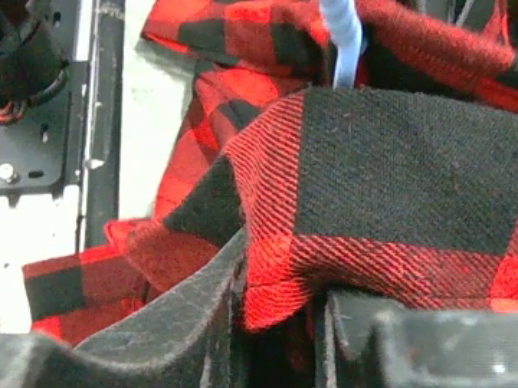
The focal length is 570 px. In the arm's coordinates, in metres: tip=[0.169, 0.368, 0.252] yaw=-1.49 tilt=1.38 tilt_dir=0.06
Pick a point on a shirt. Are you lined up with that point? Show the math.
Shirt: pixel (416, 188)
Spot straight below the gripper: (299, 232)
Offset right in the image ~ 0.016 m
Offset up in the image ~ -0.014 m, after correcting for the viewing angle (in raw pixels, the point is above the landing spot)
Image right, in the arm's axes = (cos(yaw), sin(yaw)) = (cos(-1.49), sin(-1.49)) = (0.081, -0.997)
Image up, in the arm's axes = (-sin(yaw), cos(yaw)) = (0.997, 0.081)
Move = offset right * image right + offset up * image up = 0.016 * (0.081, -0.997) + (-0.014) * (0.997, 0.081) = (-0.013, -0.017) m
Target = tip + move = (0.169, 0.368) + (-0.013, -0.017) = (0.156, 0.351) m
Distance to move = sqrt((-0.013)**2 + (-0.017)**2) = 0.021 m
Lined up (within 0.02 m)? 0.021 >= 0.02, so no
